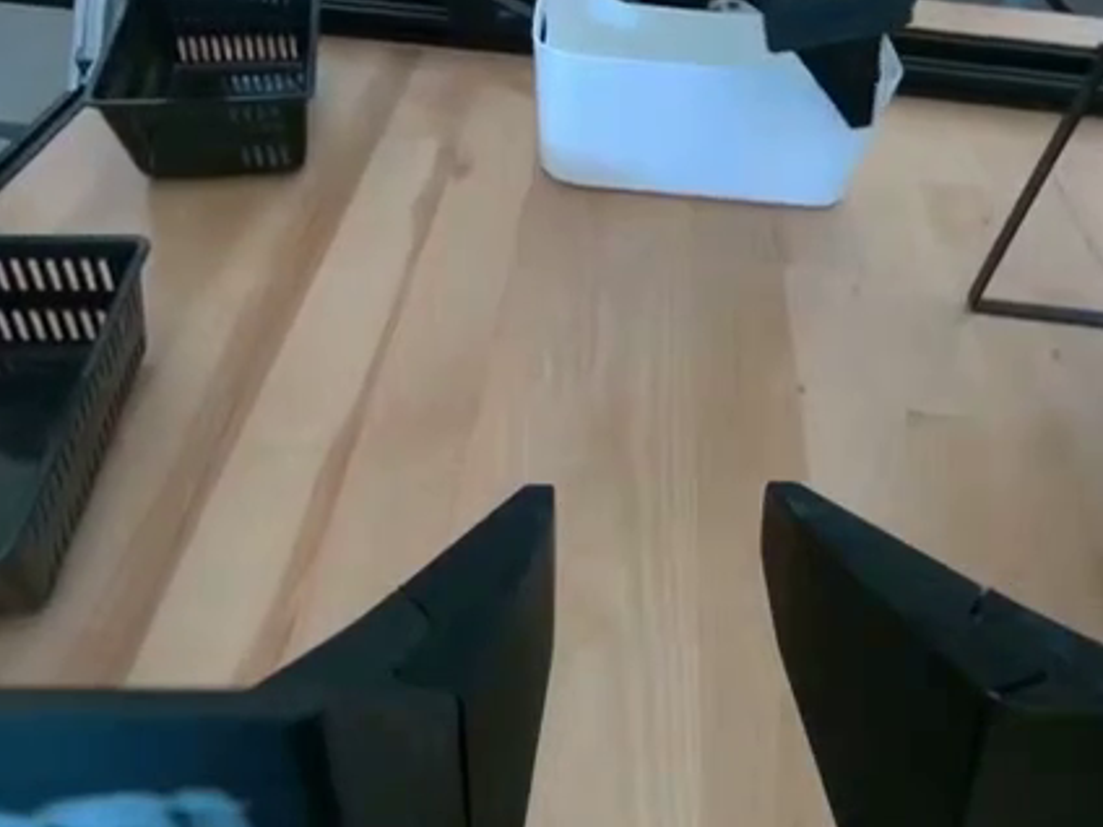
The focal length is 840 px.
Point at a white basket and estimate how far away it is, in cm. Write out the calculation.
Pixel: (690, 115)
Endpoints: (534, 61), (864, 147)
Span in the image = √((864 − 534)² + (147 − 61)²) = 341 px
Physical span ≈ 18.1 cm
Distance = focal length × physical span ÷ span in the image = 840 × 18.1 ÷ 341 = 44.6 cm
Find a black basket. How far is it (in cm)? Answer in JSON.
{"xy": [204, 76], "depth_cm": 52.3}
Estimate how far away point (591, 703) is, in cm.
27.2
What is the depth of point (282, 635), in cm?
28.0
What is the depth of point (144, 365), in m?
0.358
